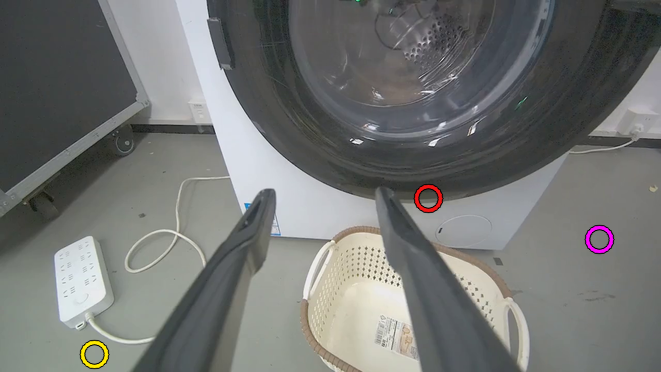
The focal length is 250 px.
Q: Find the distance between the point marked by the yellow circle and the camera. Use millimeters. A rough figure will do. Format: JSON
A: {"result_mm": 463}
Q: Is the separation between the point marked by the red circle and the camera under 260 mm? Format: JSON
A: {"result": false}
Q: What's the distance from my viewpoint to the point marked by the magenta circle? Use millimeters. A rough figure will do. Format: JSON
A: {"result_mm": 619}
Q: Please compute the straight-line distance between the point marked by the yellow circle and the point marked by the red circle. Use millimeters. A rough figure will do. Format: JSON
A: {"result_mm": 699}
